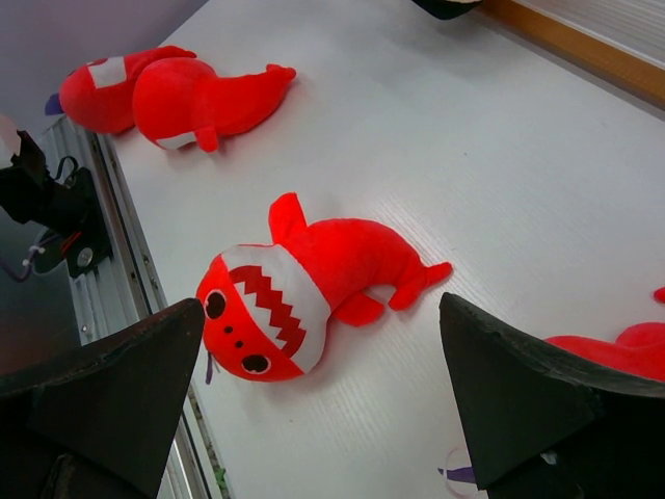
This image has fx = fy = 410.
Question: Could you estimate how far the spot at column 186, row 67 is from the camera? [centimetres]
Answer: 50.9

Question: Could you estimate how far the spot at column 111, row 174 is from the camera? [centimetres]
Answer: 62.8

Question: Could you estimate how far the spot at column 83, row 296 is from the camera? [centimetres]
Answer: 54.2

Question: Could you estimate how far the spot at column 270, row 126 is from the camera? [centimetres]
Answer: 52.1

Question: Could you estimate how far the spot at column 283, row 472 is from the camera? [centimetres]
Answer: 35.0

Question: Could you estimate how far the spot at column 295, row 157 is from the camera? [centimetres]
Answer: 48.3

